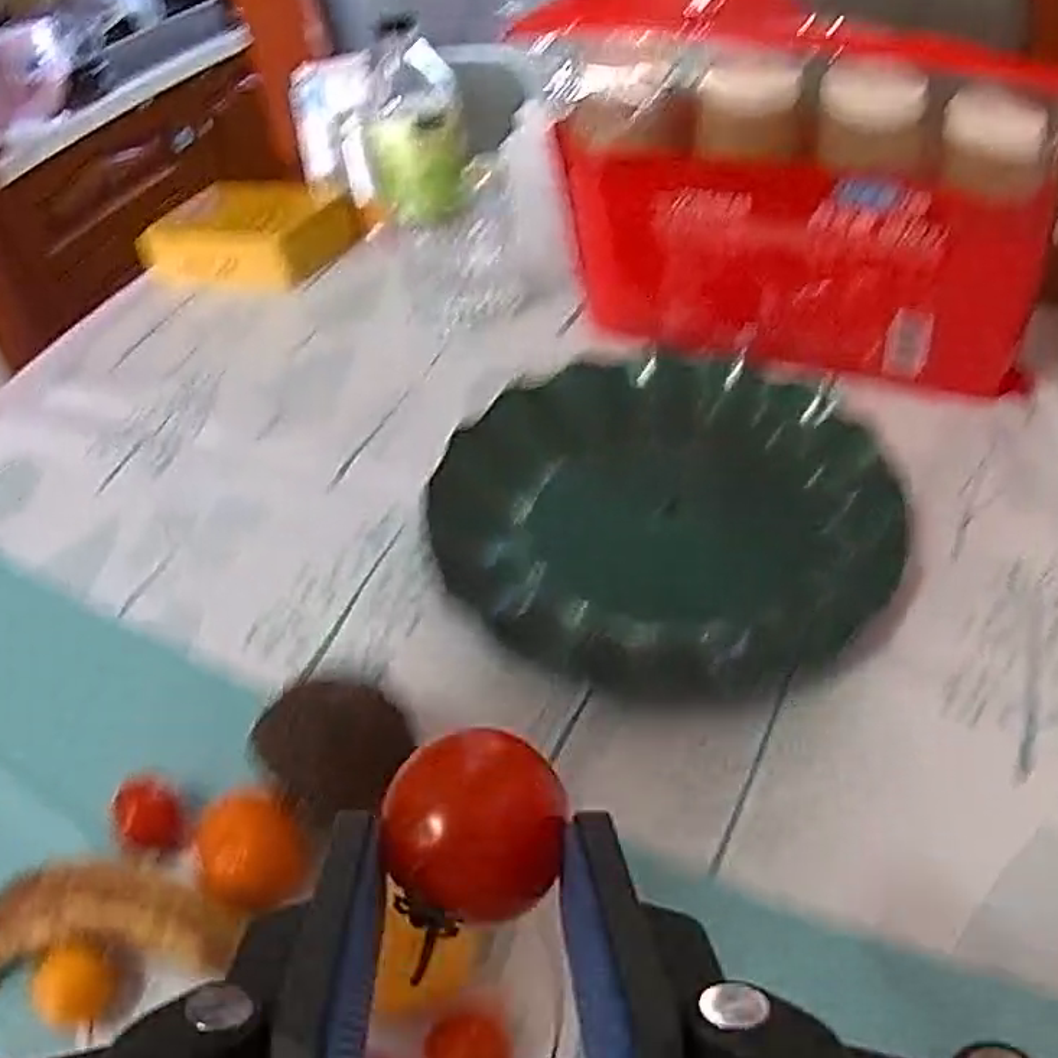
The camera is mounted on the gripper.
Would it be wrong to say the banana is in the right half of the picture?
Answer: yes
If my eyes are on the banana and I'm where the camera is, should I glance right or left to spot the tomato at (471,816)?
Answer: right
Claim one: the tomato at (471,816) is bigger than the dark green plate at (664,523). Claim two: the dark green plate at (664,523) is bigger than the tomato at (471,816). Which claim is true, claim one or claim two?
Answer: claim two
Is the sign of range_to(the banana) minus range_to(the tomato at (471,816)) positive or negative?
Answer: positive
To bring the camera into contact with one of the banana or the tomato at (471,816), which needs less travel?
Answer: the tomato
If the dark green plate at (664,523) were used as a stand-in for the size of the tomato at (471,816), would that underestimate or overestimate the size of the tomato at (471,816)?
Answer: overestimate
